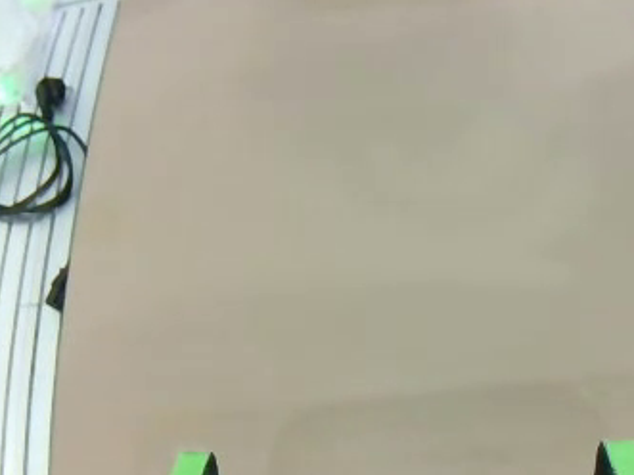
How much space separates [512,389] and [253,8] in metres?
0.456

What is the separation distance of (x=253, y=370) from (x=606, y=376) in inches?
10.15

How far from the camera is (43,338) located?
69.9cm

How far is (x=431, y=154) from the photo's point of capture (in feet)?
1.887

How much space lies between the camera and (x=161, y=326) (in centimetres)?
53.9

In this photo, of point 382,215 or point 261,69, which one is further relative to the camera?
point 261,69

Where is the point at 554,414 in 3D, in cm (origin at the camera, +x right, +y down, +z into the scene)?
(16.5, 12.4, 45.8)

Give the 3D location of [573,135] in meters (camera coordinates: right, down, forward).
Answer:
(0.217, -0.089, 0.563)

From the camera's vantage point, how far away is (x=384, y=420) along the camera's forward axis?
0.477 metres

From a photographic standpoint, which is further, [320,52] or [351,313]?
[320,52]

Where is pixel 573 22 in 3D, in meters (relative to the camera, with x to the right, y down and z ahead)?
(0.244, -0.212, 0.624)

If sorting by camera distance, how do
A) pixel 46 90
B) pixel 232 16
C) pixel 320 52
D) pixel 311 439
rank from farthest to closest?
pixel 46 90 > pixel 232 16 > pixel 320 52 > pixel 311 439

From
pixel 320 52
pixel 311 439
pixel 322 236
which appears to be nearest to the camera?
pixel 311 439

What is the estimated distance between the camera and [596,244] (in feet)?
1.683

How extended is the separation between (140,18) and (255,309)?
372 mm

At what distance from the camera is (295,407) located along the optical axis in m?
0.492

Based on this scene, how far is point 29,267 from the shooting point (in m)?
0.748

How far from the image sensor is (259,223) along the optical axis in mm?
569

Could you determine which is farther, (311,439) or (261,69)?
(261,69)

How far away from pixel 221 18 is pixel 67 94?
287 millimetres

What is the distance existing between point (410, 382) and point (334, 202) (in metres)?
0.163

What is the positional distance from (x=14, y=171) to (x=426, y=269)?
559mm

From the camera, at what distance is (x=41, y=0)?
96.3cm
